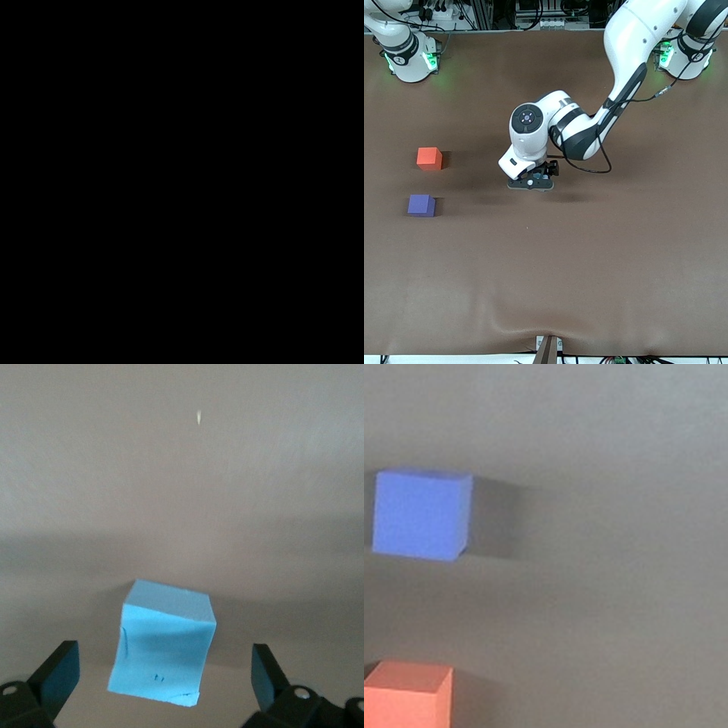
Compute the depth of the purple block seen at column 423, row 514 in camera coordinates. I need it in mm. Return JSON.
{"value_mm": 507}

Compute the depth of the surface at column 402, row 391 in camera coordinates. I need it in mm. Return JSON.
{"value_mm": 553}

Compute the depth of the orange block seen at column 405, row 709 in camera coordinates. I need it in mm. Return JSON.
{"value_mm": 543}

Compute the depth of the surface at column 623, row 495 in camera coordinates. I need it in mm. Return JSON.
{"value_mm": 554}

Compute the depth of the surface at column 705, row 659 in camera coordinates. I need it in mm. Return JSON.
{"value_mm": 576}

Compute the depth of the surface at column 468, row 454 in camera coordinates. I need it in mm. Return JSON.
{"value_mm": 559}

